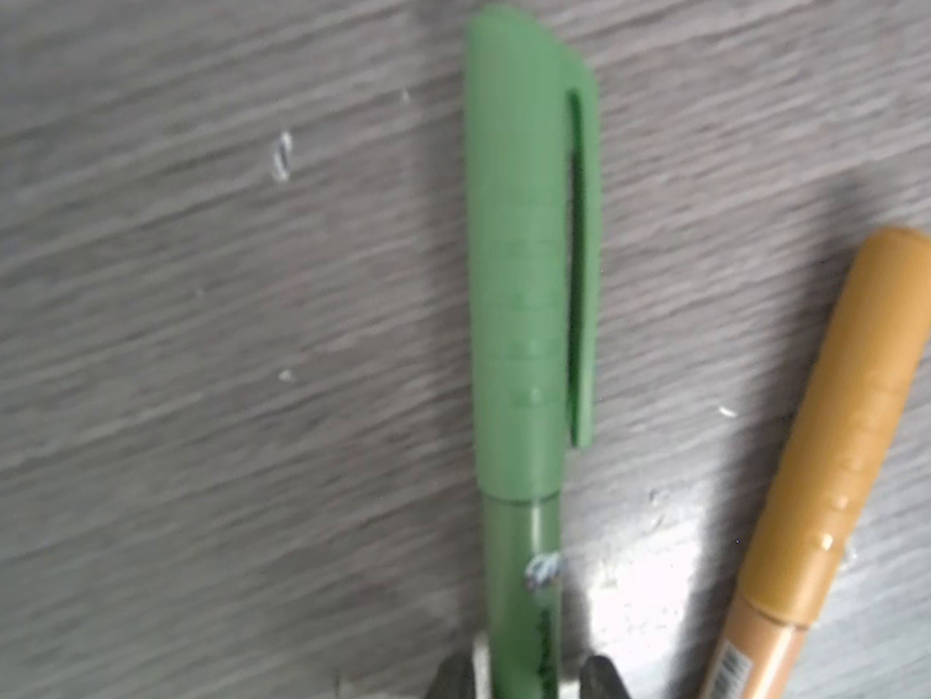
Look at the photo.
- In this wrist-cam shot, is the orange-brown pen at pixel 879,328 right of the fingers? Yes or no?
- yes
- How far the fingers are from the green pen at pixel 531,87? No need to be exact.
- 9 centimeters
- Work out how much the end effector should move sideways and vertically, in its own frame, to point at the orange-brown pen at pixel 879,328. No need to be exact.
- right: 5 centimeters; up: 6 centimeters
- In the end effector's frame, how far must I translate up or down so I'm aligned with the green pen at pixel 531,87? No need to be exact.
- up: 9 centimeters
